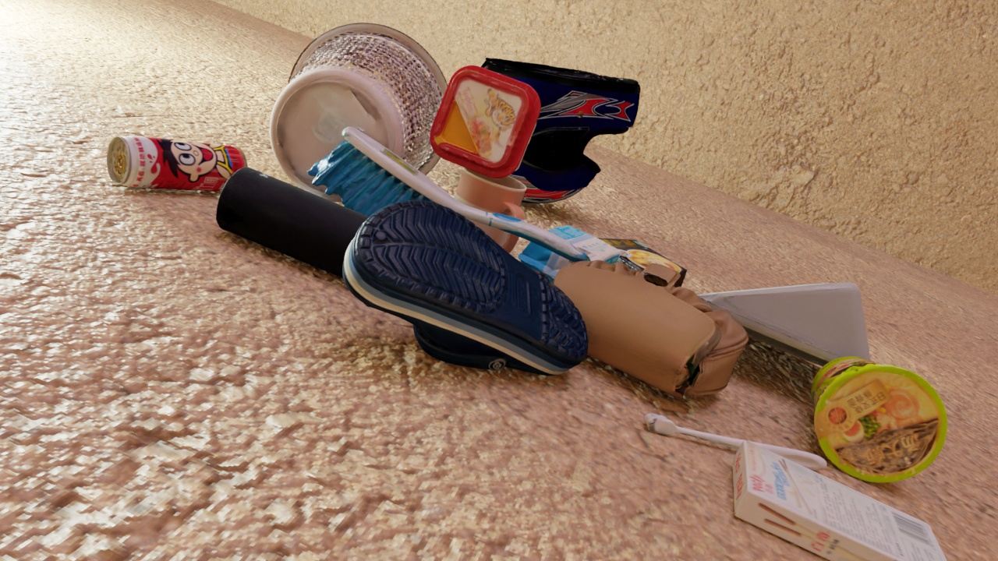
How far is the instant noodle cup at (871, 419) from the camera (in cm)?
71.6
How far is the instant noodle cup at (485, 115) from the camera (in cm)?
88.4
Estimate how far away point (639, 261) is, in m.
1.016
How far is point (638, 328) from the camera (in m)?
0.681
